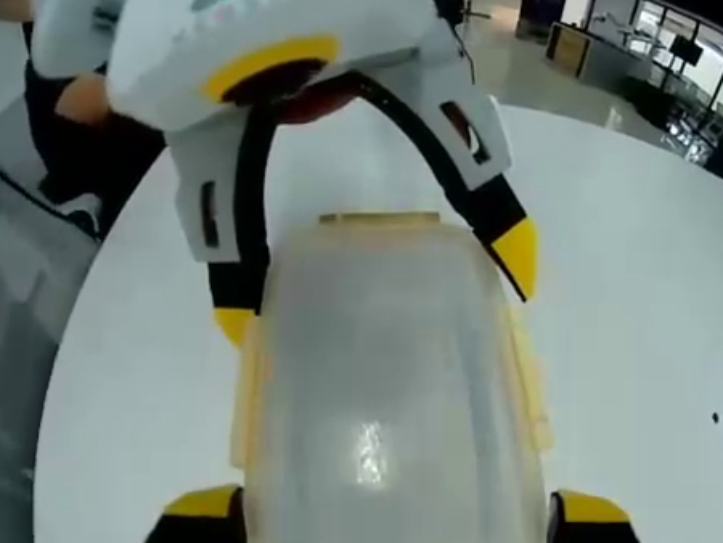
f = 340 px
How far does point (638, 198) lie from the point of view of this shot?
0.321 meters
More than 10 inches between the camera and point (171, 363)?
no
